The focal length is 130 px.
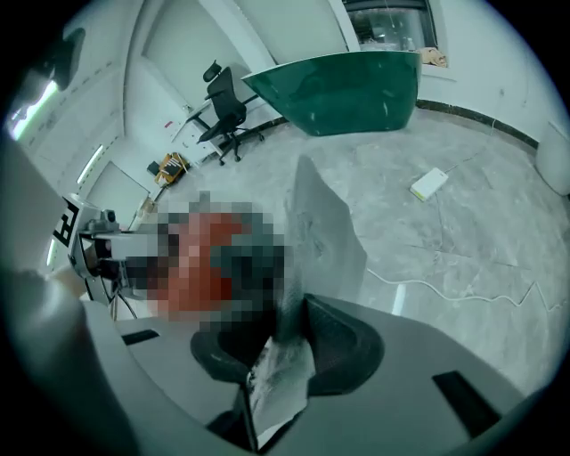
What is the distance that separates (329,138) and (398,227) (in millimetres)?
827

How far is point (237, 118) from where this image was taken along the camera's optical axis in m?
1.19

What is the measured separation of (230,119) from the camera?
1150 mm

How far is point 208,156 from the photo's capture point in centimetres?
239.4

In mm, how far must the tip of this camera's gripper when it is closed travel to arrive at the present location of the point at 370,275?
430

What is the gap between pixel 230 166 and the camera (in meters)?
1.45

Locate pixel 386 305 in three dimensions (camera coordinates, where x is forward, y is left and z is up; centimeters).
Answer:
(33.9, -31.4, -24.0)

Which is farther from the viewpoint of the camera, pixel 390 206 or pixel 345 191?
pixel 345 191

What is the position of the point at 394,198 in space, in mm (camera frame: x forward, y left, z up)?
(481, -463, 138)

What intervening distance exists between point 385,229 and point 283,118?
68.70 inches

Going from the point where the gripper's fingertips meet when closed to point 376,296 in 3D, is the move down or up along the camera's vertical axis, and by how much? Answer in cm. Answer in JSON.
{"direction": "down", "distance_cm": 16.3}

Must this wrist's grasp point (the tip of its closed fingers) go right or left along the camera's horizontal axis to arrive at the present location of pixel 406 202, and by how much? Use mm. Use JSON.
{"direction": "right", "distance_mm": 506}

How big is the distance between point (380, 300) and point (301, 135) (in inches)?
51.97

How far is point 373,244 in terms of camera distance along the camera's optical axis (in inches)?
17.55

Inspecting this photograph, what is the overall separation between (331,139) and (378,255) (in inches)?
34.78

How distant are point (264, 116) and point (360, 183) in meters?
1.65

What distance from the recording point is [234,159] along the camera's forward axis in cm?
149.5

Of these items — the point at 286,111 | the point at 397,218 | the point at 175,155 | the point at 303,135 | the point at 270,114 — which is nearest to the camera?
the point at 397,218

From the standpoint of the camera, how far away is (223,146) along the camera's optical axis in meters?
1.75

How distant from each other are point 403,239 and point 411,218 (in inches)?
3.89

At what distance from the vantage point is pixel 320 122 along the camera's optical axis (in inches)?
31.78

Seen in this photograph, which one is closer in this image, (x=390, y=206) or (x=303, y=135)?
(x=390, y=206)

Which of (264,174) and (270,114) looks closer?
(264,174)

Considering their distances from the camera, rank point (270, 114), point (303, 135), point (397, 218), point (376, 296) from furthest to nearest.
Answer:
point (270, 114), point (303, 135), point (397, 218), point (376, 296)

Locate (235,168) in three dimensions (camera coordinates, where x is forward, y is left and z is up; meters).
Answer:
(1.322, 0.561, 0.661)

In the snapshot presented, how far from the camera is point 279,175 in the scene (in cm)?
90.2

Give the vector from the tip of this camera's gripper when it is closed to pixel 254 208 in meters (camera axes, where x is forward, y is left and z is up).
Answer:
(0.724, 0.204, 0.187)
